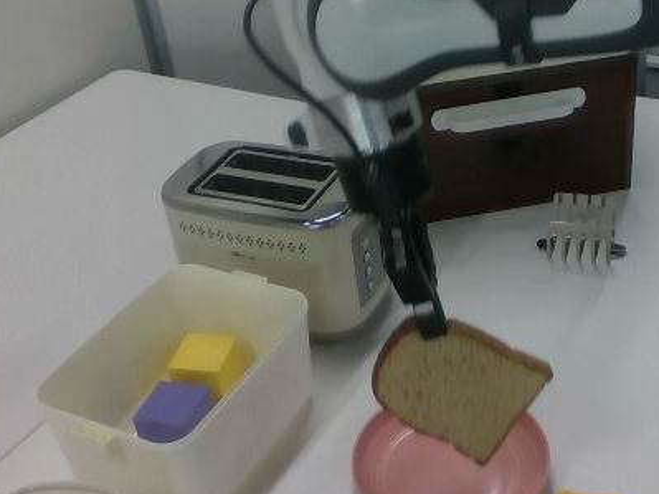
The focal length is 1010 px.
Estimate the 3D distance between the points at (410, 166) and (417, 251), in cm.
7.4
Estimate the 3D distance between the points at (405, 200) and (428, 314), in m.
0.109
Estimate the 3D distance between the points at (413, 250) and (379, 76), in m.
0.205
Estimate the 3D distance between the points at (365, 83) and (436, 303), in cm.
25.8
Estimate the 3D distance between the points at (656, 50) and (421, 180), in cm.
24.9
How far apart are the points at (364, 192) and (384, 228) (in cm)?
3.3
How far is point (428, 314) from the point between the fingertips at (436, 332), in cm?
3.1
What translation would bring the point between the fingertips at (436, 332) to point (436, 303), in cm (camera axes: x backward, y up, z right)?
2.0, 2.8, -0.1
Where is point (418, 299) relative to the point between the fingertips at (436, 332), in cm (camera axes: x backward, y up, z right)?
4.6, 3.4, -1.7
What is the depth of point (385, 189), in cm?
80.1
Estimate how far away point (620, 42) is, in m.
0.610
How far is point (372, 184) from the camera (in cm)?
80.1
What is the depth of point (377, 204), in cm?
80.6
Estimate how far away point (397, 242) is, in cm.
80.8
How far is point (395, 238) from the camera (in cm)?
81.0
